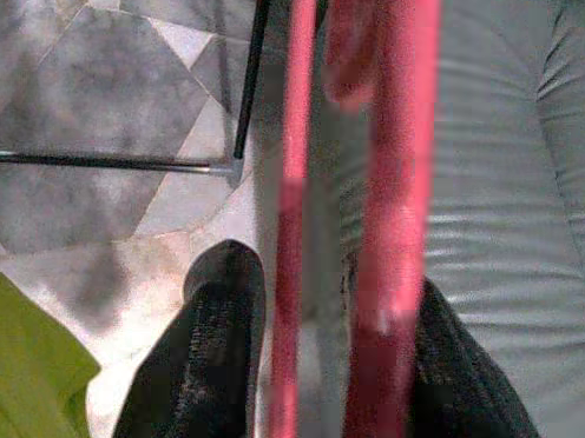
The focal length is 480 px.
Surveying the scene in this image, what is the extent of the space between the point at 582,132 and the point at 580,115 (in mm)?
22

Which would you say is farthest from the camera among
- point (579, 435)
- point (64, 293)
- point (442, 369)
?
point (64, 293)

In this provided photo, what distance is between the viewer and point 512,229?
0.48 meters

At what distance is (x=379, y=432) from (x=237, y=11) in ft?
3.53

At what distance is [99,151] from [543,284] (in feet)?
2.29

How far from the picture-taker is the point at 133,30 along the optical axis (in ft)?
3.04

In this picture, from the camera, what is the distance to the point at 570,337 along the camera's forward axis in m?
0.45

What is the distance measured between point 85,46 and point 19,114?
0.19m

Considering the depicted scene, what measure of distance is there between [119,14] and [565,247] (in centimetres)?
86.9

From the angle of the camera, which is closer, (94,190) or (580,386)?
(580,386)

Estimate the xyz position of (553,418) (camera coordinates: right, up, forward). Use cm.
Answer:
(21.7, -16.7, 40.5)

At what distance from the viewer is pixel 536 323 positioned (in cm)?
44.3

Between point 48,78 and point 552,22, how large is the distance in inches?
31.16

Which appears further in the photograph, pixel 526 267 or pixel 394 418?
pixel 526 267

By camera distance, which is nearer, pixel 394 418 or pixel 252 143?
pixel 394 418

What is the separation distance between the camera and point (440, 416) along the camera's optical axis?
0.06m

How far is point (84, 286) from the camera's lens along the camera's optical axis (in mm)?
724

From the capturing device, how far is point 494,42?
546 millimetres

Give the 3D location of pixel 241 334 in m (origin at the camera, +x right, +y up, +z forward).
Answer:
(-0.007, -0.017, 0.067)

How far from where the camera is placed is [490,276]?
448mm

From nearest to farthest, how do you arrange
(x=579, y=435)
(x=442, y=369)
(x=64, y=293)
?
(x=442, y=369) < (x=579, y=435) < (x=64, y=293)

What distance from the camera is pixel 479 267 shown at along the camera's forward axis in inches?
17.63

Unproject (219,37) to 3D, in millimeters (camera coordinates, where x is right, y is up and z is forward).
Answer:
(-151, 376, 984)
